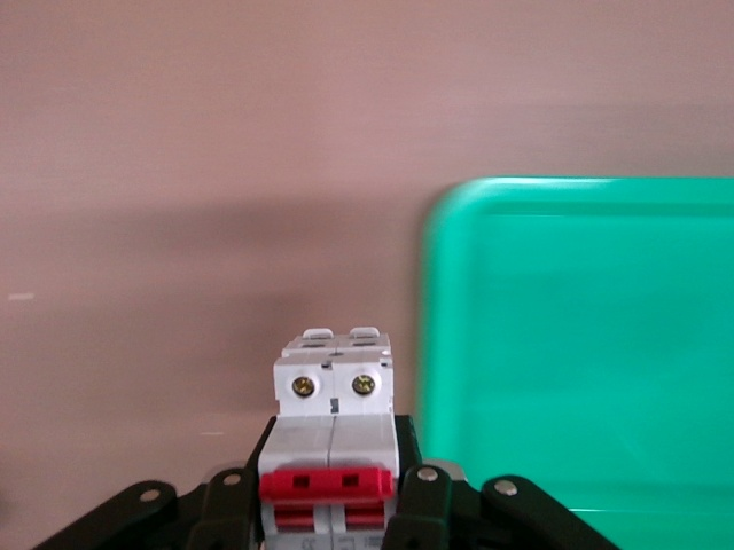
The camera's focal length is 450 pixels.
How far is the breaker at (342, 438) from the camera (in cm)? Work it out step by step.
Physical size ≈ 3.4 cm
Opposite edges: (268, 438), (396, 438)
Apparent size = 396 - 268 = 128 px
Distance = focal length · physical size / apparent size = 450 · 3.4 / 128 = 12.0 cm
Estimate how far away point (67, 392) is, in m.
0.308
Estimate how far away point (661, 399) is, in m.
0.299
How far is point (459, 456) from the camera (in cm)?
31.3
